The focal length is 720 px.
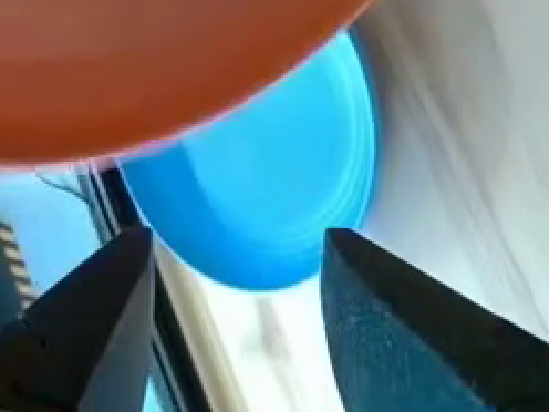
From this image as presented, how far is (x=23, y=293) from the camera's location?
2.471 meters

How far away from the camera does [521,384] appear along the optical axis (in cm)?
6.7

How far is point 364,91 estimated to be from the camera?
13.15 inches

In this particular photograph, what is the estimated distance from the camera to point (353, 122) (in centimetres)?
36.3

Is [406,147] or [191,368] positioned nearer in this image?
[406,147]

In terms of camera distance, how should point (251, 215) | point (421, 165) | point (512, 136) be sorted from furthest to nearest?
point (251, 215) → point (421, 165) → point (512, 136)

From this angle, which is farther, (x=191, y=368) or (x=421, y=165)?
(x=191, y=368)

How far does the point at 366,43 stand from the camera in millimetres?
358

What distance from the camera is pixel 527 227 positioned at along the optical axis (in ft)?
1.094

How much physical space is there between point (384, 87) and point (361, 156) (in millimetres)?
36

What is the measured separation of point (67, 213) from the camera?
2.161 m

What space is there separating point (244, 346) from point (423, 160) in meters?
0.190

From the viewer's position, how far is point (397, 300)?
0.276ft

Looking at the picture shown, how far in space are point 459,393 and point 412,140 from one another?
0.973 ft

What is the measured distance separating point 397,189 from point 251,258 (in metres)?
0.101

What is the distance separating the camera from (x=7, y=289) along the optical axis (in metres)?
2.541

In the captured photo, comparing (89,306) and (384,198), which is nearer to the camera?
(89,306)

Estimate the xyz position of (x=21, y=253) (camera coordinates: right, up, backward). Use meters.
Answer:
(-0.878, -0.167, -2.418)

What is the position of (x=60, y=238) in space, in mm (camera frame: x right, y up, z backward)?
(-675, -102, -2217)

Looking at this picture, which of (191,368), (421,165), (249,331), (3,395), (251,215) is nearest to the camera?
(3,395)

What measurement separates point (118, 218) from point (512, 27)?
30.1 cm

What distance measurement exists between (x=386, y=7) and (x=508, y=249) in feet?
0.409

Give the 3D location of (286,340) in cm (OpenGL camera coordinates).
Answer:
(0.6, -8.1, -45.1)
